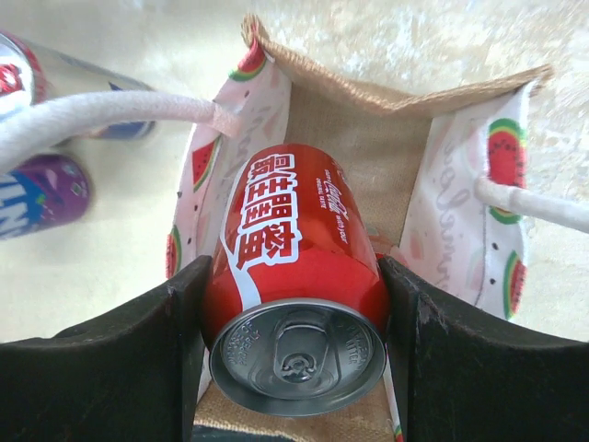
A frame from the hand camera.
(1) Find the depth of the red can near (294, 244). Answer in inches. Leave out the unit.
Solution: 4
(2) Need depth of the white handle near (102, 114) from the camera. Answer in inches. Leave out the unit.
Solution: 4
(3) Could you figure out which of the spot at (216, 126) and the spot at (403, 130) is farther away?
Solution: spot at (403, 130)
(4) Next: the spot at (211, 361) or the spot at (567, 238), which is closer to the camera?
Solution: spot at (211, 361)
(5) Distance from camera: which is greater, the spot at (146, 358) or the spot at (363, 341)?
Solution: spot at (363, 341)
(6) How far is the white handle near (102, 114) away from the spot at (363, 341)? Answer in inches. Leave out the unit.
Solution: 4
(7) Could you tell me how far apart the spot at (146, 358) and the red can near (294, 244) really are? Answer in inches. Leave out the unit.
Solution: 2
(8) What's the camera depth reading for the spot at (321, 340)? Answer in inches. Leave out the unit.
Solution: 4
